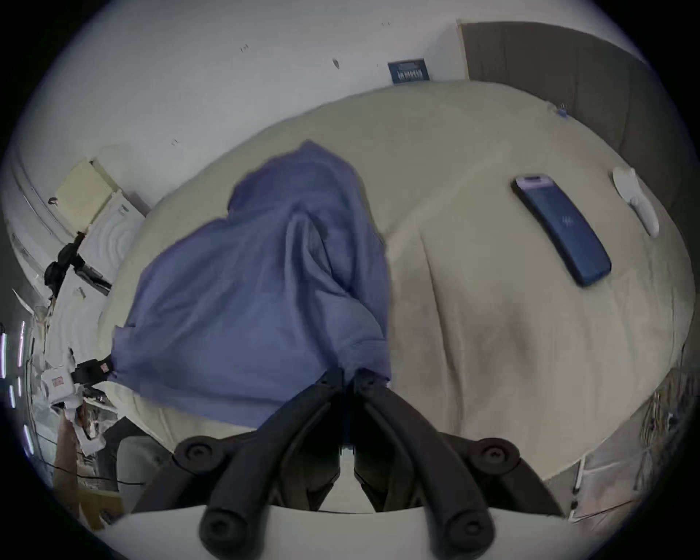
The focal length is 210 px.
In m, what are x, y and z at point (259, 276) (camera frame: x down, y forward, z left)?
(-0.004, 0.220, 0.103)

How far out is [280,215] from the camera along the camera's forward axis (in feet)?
0.805

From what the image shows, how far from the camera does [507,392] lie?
0.351ft

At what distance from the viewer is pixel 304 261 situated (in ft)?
0.665

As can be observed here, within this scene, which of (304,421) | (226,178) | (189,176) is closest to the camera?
(304,421)

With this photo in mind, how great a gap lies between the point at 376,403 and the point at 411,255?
0.141 m

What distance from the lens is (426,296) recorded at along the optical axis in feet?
0.536

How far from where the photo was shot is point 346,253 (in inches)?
7.79

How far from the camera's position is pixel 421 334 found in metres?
0.151

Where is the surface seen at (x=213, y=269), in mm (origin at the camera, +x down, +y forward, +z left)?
(-15, 247, 188)

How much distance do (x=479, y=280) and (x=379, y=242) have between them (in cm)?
9.9

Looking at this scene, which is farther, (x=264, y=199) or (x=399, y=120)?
(x=399, y=120)

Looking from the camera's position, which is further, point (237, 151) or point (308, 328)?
point (237, 151)

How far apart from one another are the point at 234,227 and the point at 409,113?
1.436ft

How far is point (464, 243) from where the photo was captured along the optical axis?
0.173 metres

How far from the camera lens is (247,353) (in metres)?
0.184

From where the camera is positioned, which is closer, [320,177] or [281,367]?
[281,367]

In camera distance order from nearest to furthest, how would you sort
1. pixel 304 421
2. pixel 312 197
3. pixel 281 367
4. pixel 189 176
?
pixel 304 421
pixel 281 367
pixel 312 197
pixel 189 176

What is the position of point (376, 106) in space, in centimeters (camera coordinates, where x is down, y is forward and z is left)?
(-50.0, 45.5, -7.7)

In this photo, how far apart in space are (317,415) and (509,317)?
6.09 inches

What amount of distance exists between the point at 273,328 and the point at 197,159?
4.351ft

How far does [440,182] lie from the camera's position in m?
0.217

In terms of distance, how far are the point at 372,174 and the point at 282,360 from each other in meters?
0.254
